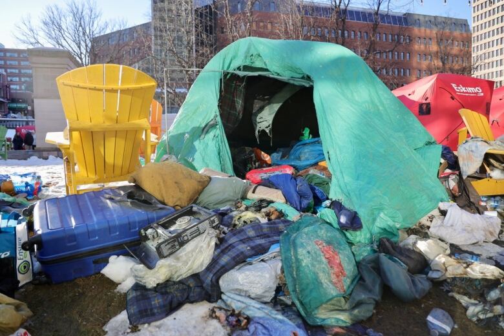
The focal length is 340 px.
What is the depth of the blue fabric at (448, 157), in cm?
482.8
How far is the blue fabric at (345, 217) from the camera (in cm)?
317.4
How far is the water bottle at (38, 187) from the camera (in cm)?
515.6
